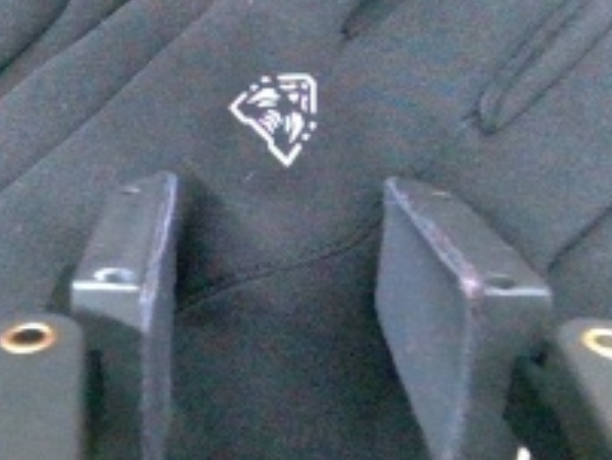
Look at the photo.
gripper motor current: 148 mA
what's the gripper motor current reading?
The gripper motor current is 148 mA.

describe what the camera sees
Two dark gripper jaws are open over black stitched fabric that looks like a glove, with a white angular logo printed on it.

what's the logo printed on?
the stitched fabric

Report the depth value at the point at (418, 44). Measure in centimetres. Digits only.
11.8

Q: distance between the point at (418, 44) and the point at (272, 147)? Measure in centimetres. Digits only.
3.6

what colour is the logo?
white

Quick one: depth of the point at (114, 205)? Measure in centimetres. Digits only.
8.1

